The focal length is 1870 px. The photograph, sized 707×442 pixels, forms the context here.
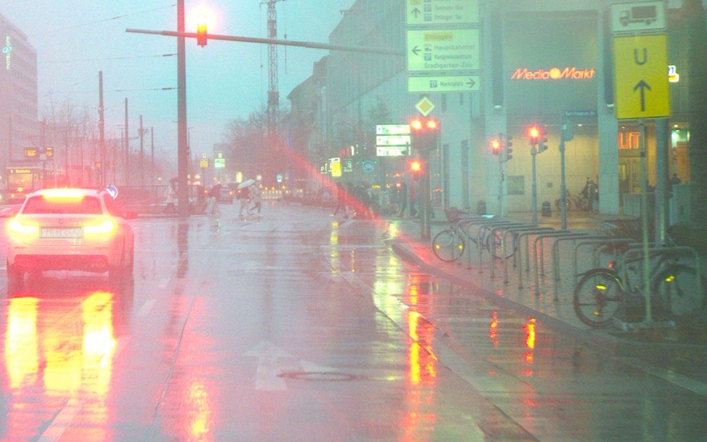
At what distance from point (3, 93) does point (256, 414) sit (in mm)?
11157

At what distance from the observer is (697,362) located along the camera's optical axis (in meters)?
18.1

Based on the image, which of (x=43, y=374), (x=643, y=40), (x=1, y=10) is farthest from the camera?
(x=1, y=10)

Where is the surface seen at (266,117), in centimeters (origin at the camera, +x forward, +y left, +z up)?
(5118, 238, 280)

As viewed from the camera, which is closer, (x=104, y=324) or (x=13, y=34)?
(x=104, y=324)

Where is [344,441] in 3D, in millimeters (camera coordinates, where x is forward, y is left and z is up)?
(51229, 261, -5998)

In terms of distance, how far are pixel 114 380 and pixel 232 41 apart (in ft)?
76.8

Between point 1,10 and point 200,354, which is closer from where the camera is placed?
point 200,354

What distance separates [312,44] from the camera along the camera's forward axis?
5114 cm

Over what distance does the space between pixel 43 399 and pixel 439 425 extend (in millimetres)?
23629

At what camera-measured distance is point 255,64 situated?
168 ft

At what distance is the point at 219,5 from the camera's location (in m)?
50.8

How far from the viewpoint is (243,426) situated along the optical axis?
51.2m

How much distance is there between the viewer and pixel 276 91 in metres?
51.2

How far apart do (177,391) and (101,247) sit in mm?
2509

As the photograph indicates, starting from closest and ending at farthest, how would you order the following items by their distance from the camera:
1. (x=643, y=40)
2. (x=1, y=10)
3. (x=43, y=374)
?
(x=643, y=40)
(x=43, y=374)
(x=1, y=10)

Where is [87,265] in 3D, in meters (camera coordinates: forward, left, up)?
(28.86, 4.11, -0.68)

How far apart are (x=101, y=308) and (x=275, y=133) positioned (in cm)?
2273

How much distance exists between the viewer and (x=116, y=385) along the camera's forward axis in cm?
2881

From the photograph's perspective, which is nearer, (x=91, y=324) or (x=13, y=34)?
(x=91, y=324)

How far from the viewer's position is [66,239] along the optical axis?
94.7 feet

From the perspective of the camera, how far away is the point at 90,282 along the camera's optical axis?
28.9 metres

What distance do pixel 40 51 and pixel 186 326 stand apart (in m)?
23.5
